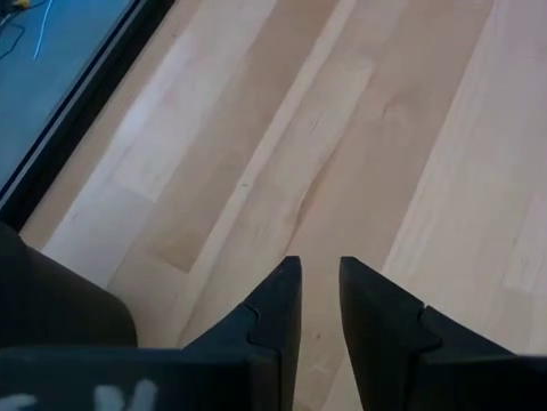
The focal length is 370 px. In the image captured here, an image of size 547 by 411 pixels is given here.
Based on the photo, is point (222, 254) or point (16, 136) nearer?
point (222, 254)

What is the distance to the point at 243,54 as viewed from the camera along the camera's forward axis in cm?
25.8

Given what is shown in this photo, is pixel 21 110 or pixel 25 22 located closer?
pixel 21 110

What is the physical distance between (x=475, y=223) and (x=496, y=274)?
24 mm

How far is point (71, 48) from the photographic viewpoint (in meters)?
2.00

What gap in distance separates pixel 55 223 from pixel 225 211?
12.8 centimetres

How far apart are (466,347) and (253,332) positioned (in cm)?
3.4

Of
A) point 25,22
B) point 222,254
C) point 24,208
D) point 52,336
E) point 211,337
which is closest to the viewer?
point 211,337

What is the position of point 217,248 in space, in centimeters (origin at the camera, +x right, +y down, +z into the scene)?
(-3.1, 2.3, 20.1)

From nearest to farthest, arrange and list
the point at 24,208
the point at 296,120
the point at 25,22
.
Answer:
the point at 296,120, the point at 24,208, the point at 25,22

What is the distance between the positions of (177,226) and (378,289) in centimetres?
15.6

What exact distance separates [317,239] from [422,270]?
5.0 centimetres

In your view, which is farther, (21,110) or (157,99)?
(21,110)

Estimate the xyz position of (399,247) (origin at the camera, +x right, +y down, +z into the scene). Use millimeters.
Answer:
(58, 19, 169)

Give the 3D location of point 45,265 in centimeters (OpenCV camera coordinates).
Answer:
(-9.6, 2.5, 15.3)

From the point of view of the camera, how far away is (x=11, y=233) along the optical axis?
14.5 centimetres

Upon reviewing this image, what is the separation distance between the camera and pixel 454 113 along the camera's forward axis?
0.19 m

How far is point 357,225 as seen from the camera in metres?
0.18

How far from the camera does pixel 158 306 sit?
0.20m

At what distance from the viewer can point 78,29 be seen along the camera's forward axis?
206.6 cm

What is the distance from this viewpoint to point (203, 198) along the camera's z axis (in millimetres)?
217

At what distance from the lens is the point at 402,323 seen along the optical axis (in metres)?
0.07

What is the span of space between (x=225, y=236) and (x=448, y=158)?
4.76 inches
